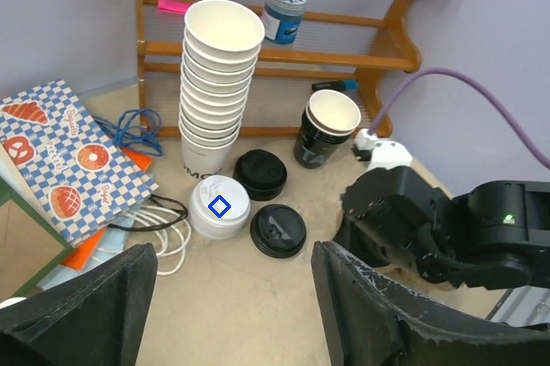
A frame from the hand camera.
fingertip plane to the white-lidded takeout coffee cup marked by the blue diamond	26 centimeters
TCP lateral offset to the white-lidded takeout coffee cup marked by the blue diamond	4 centimeters left
